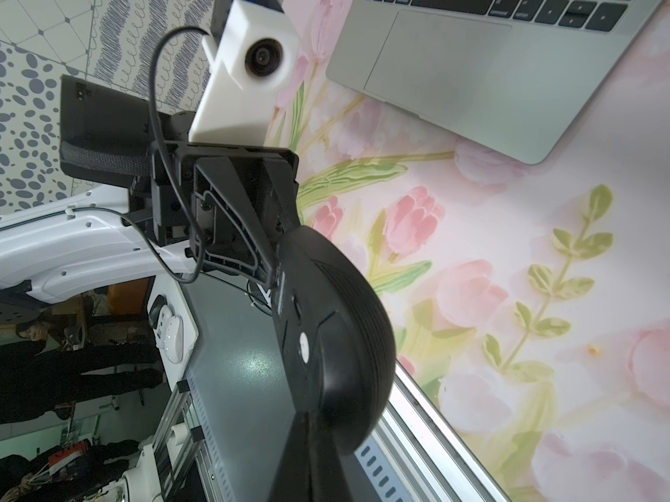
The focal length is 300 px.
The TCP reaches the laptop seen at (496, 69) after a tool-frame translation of 0.17 meters right, 0.11 meters up and 0.25 meters forward.
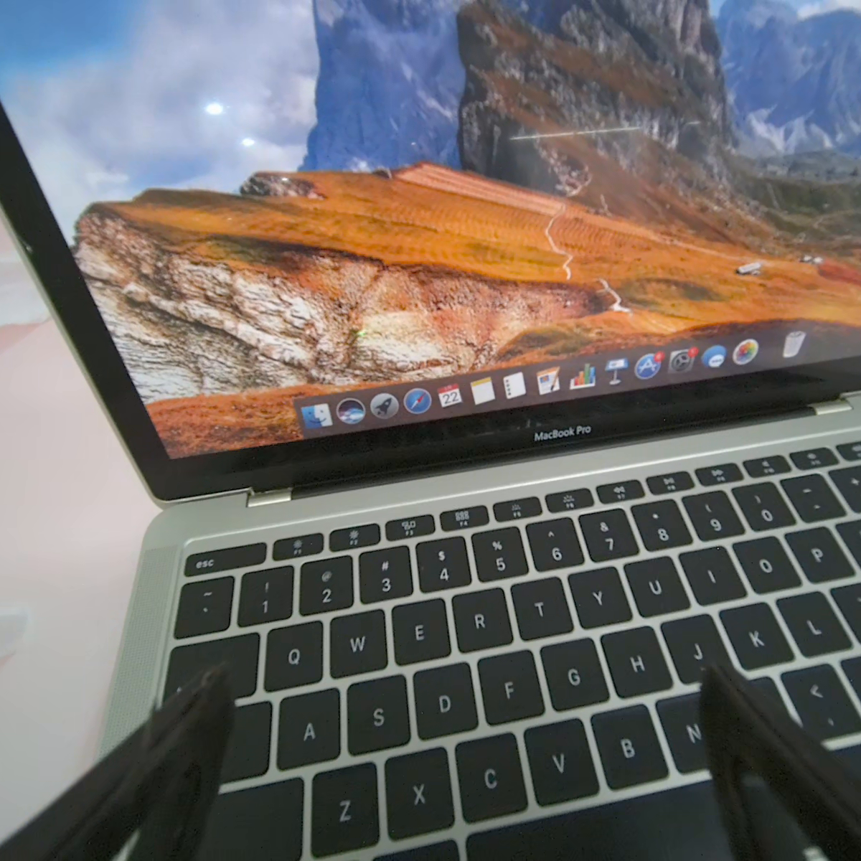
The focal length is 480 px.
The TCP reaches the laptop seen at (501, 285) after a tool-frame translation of 0.01 meters right, 0.05 meters up and 0.09 meters forward.
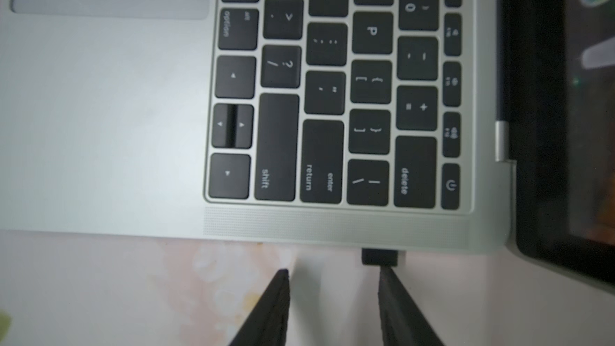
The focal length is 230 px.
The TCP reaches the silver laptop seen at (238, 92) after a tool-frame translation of 0.04 meters left, 0.06 meters up and 0.03 meters forward.
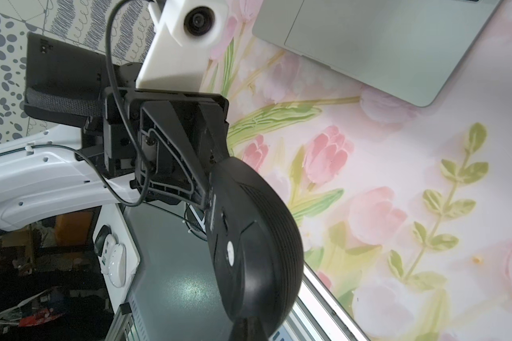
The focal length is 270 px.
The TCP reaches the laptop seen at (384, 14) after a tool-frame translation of 0.16 meters right, 0.11 meters up and 0.29 meters forward.
